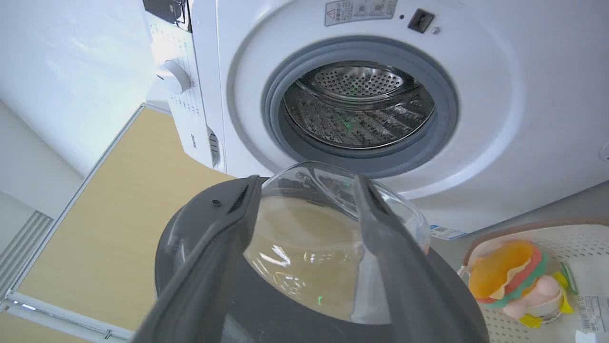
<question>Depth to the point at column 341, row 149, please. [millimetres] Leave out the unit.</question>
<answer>571</answer>
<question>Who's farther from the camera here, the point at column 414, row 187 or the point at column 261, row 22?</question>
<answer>point at column 414, row 187</answer>
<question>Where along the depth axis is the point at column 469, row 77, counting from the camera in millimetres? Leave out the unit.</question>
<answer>307</answer>
